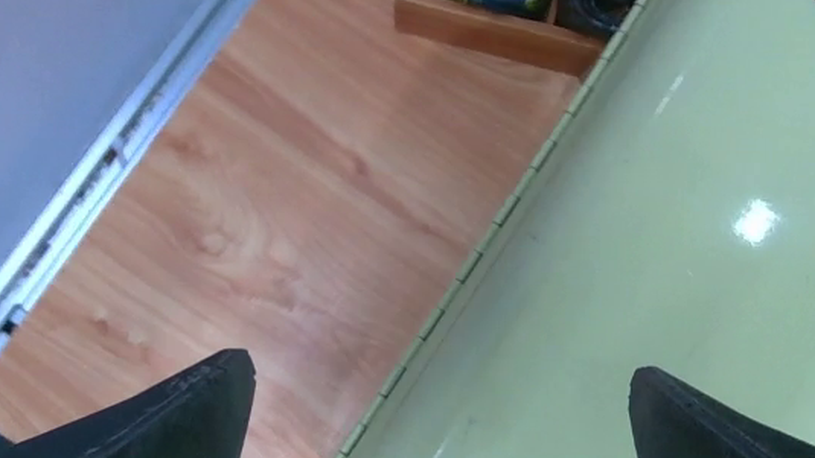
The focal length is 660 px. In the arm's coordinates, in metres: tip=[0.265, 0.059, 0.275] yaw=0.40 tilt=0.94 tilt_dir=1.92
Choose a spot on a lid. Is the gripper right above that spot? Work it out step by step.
Lid: pixel (701, 302)
Spot straight below the gripper: (426, 361)
Error right in the picture ≈ 0.095 m
Error up in the picture ≈ 0.022 m
Picture right, in the arm's axes = (cos(yaw), sin(yaw)) = (cos(0.40), sin(0.40)) = (0.921, 0.389)
Picture up, in the arm's axes = (-sin(yaw), cos(yaw)) = (-0.389, 0.921)
Move = error right * picture right + error up * picture up = 0.095 * (0.921, 0.389) + 0.022 * (-0.389, 0.921) = (0.079, 0.057) m
Goal = tip + move = (0.265, 0.059) + (0.079, 0.057) = (0.344, 0.116) m
Length of the move = sqrt(0.079^2 + 0.057^2) = 0.097 m
Lined up (within 0.02 m)? 0.097 >= 0.02, so no
